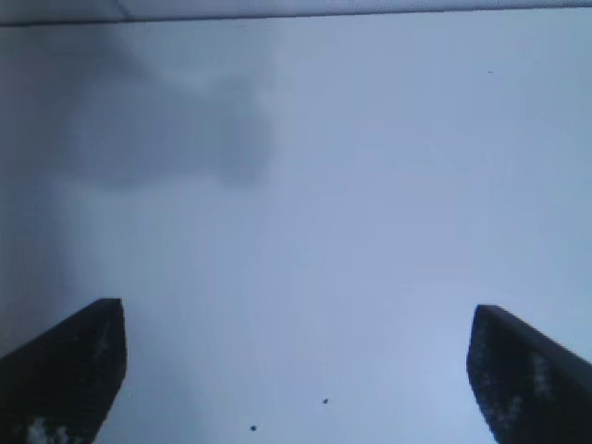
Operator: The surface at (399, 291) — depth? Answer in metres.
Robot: 0.289 m
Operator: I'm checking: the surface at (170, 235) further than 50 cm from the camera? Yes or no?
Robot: no
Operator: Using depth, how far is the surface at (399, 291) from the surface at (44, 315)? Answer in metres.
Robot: 0.216 m
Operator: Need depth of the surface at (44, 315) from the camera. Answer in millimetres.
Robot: 291 mm
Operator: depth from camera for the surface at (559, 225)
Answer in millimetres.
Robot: 287 mm
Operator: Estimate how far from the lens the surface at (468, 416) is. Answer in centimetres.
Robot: 28.7 cm
